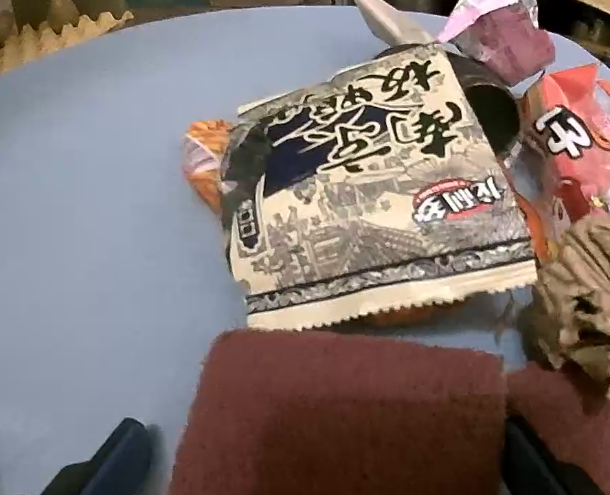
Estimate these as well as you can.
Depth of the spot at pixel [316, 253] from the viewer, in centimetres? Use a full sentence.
From where the picture was taken, the spot at pixel [316, 253] is about 12.2 cm away.
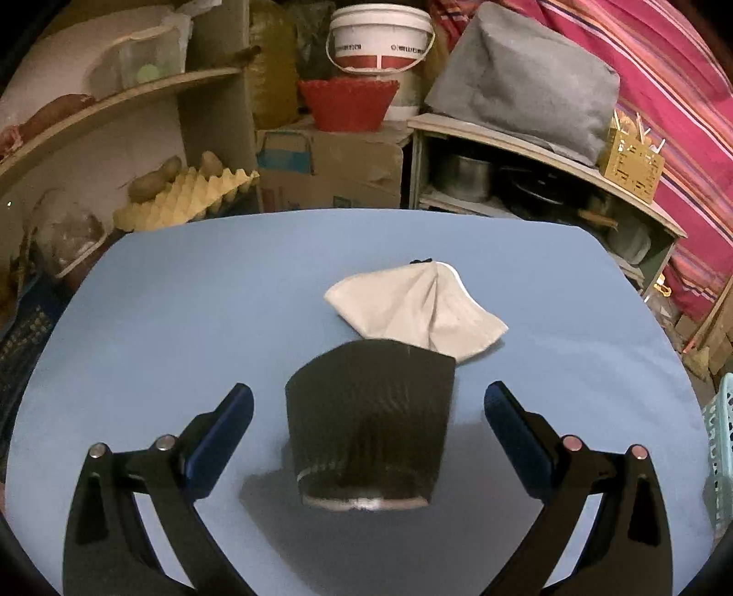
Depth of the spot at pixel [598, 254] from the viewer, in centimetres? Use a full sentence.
From where the picture was taken, the spot at pixel [598, 254] is about 27.9 cm away.
